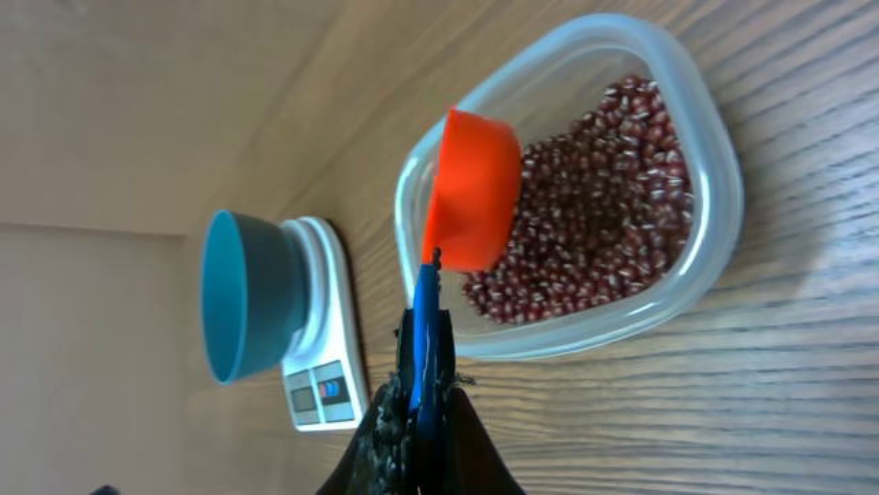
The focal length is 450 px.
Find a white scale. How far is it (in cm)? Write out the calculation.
Pixel: (322, 366)
Endpoints: (298, 219), (332, 430)
Size in the image = √((332 - 298)² + (430 - 219)²) = 214 px
True size ≈ 21.0 cm
Depth = focal length · true size / size in the image = 450 · 21.0 / 214 = 44.2 cm
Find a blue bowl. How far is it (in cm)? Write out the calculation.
Pixel: (254, 296)
Endpoints: (254, 217), (254, 373)
Size in the image = 373 - 217 = 156 px
True size ≈ 14.1 cm
Depth = focal length · true size / size in the image = 450 · 14.1 / 156 = 40.7 cm
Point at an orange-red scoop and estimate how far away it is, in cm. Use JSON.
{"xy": [477, 183], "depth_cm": 15.4}
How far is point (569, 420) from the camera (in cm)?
24.6
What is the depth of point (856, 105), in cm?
16.0
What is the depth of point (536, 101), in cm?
20.3
